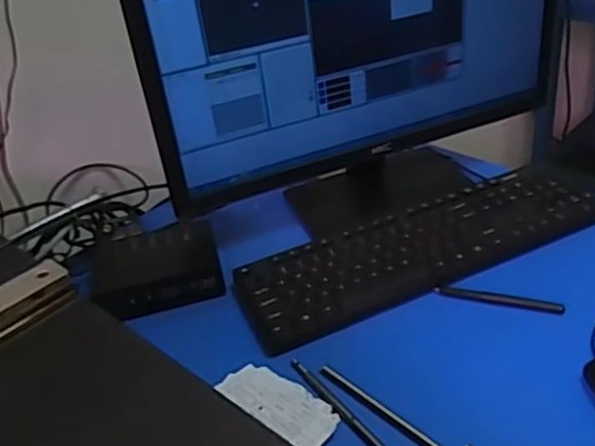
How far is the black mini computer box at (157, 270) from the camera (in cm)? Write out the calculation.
Opposite edges: (88, 287), (218, 255)
True span ≈ 14.8 cm
Span in the image = sqrt((218 - 88)^2 + (287 - 255)^2) = 134 px
Focal length ≈ 660 px
Distance from the camera = focal length * true span / span in the image = 660 * 14.8 / 134 = 72.9 cm
